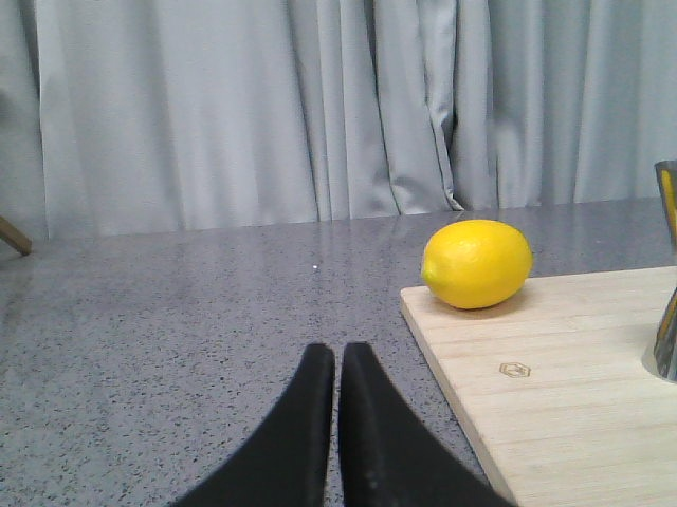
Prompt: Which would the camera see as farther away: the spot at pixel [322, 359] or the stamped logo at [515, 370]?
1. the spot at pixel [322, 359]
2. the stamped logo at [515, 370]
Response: 2. the stamped logo at [515, 370]

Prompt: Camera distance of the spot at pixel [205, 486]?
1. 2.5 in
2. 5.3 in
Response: 1. 2.5 in

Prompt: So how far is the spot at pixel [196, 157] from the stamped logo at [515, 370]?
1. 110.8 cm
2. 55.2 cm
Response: 2. 55.2 cm

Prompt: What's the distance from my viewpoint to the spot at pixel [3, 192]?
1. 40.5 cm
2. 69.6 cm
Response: 2. 69.6 cm

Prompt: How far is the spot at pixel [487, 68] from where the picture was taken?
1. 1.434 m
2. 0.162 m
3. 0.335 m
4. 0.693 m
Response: 4. 0.693 m

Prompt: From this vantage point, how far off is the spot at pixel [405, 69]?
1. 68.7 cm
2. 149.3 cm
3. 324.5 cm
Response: 1. 68.7 cm

